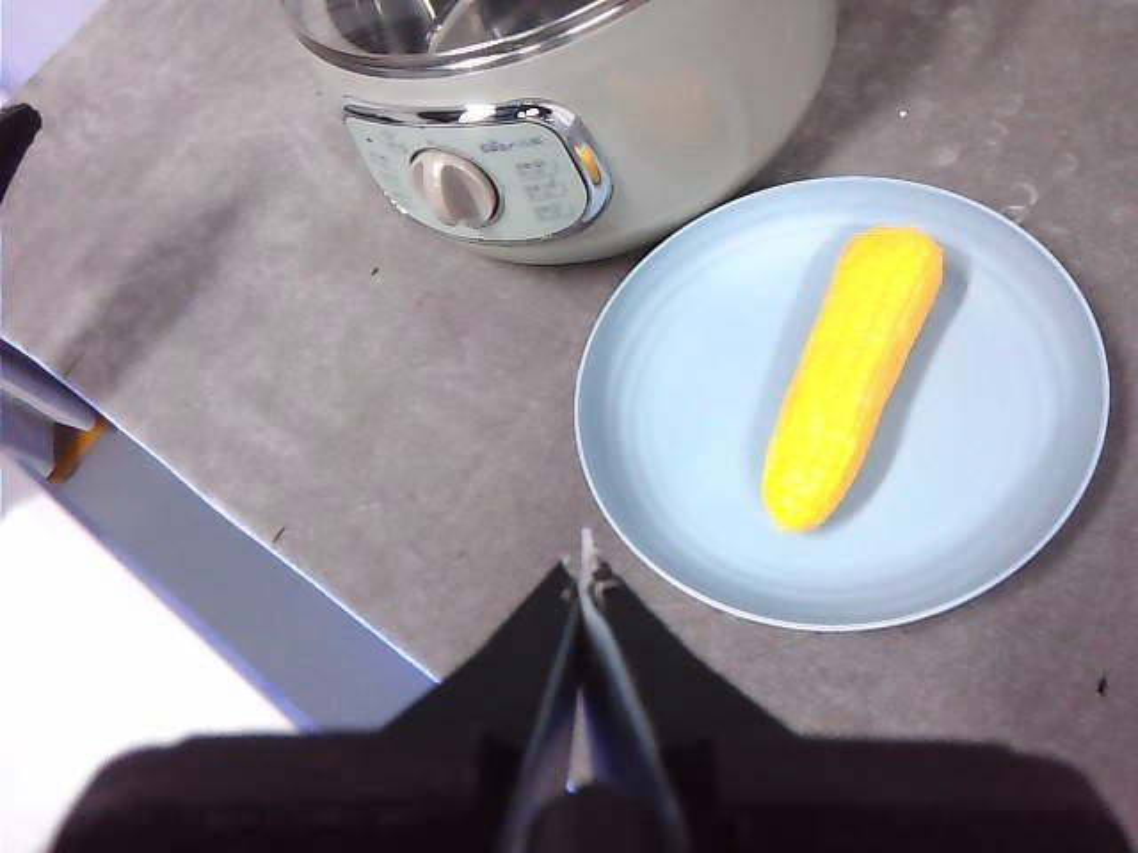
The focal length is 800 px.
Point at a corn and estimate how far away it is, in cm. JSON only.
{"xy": [891, 267], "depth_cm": 31.3}
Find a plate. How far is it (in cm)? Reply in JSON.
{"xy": [989, 436], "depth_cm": 30.8}
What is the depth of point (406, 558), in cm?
36.8
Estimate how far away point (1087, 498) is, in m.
0.29
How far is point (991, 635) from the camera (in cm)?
28.1
